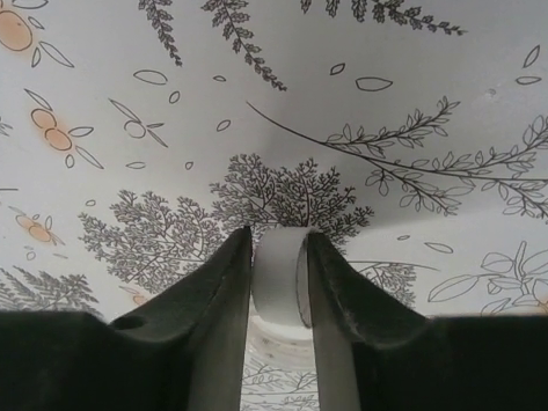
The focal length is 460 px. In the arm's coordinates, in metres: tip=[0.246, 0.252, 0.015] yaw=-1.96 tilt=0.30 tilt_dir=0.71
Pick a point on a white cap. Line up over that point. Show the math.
White cap: pixel (282, 283)
Where the gripper would land: (278, 239)
Gap right in the image ≈ 0.006 m
Gap up in the image ≈ 0.000 m
Image right, in the arm's axes = (cos(yaw), sin(yaw)) = (cos(-1.96), sin(-1.96)) = (-0.379, -0.925)
Image up, in the arm's axes = (-sin(yaw), cos(yaw)) = (0.925, -0.379)
Move = gap right × image right + gap up × image up = 0.006 × (-0.379, -0.925) + 0.000 × (0.925, -0.379) = (-0.002, -0.006) m
Target = tip + move = (0.246, 0.252) + (-0.002, -0.006) = (0.244, 0.246) m
Distance to move = √((-0.002)² + (-0.006)²) = 0.006 m
Lined up before moving (within 0.02 m)? 0.006 < 0.02, so yes
